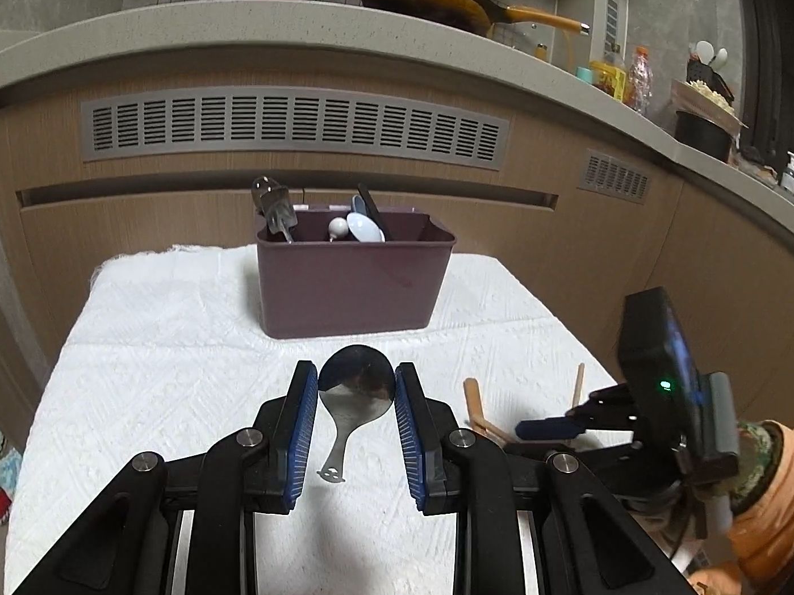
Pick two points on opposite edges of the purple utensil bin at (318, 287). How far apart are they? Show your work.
Real size ~ 17.4 cm
Edge pixels: (259, 275), (447, 264)
Apparent size = sqrt((447 - 259)**2 + (275 - 264)**2) = 188 px
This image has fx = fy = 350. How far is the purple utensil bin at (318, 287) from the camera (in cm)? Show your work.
Depth = focal length * real size / apparent size = 350 * 17.4 / 188 = 32.4 cm
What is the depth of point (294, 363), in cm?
30.0
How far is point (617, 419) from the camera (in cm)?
18.1
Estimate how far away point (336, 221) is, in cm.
34.0
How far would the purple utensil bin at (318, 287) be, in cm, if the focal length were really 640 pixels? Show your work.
Depth = focal length * real size / apparent size = 640 * 17.4 / 188 = 59.2 cm
